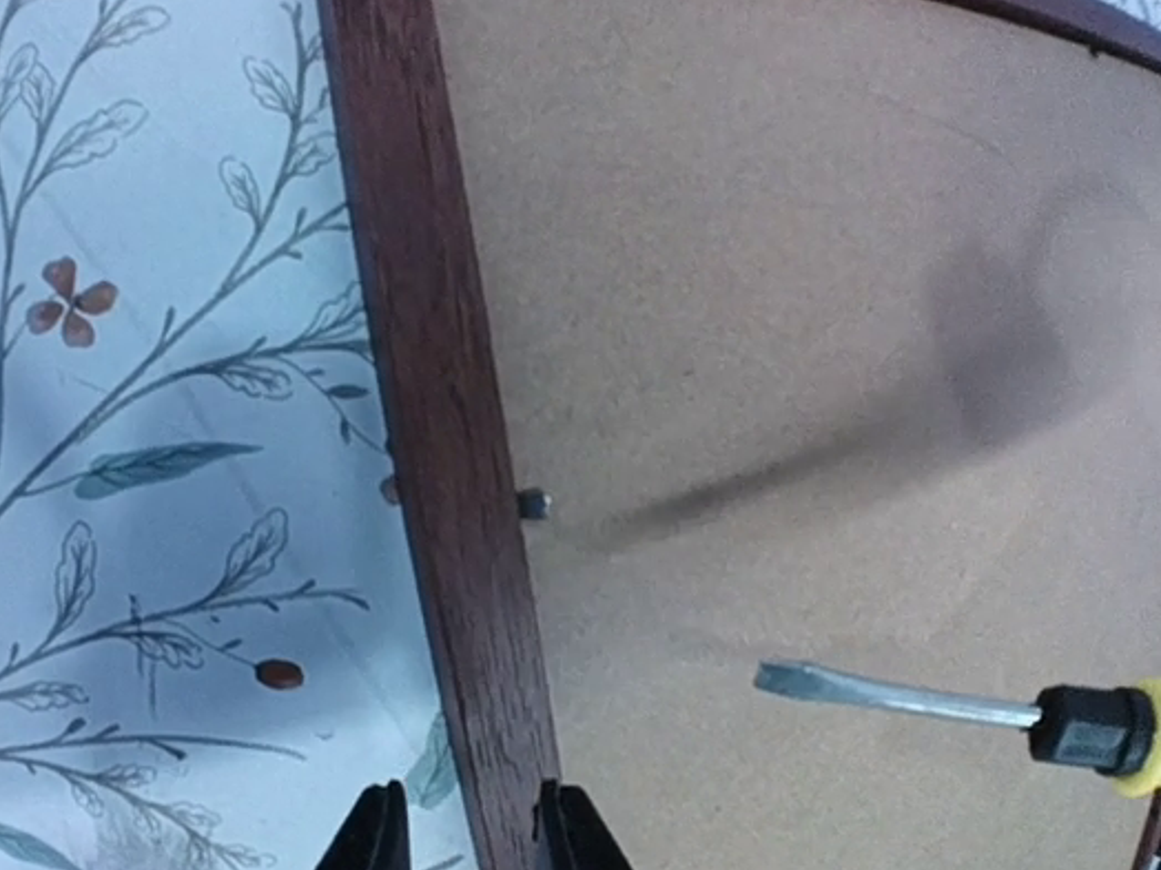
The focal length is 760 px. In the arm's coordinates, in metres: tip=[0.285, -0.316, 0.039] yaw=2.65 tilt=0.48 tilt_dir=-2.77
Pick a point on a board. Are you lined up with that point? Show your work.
Board: at (812, 249)
Where the gripper would land: (411, 712)
Gap right in the picture ~ 0.077 m
Gap up in the picture ~ 0.083 m
Picture right, in the arm's axes = (cos(yaw), sin(yaw)) = (cos(2.65), sin(2.65)) = (-0.882, 0.472)
Picture up, in the arm's axes = (-sin(yaw), cos(yaw)) = (-0.472, -0.882)
Move = gap right * picture right + gap up * picture up = 0.077 * (-0.882, 0.472) + 0.083 * (-0.472, -0.882) = (-0.107, -0.037) m
Goal = tip + move = (0.285, -0.316) + (-0.107, -0.037) = (0.178, -0.353) m
Distance to move = sqrt((-0.107)**2 + (-0.037)**2) = 0.113 m
Lined up (within 0.02 m)? 0.113 >= 0.02, so no
